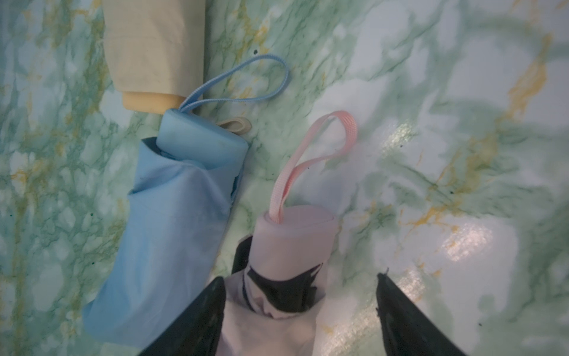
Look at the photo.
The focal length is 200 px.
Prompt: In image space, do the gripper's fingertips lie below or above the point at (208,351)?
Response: Above

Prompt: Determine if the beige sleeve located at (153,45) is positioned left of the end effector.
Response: Yes

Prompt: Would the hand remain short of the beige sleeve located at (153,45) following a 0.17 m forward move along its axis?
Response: No

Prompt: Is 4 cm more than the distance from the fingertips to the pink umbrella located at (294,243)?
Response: Yes

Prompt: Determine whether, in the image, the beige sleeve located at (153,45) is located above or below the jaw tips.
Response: Above

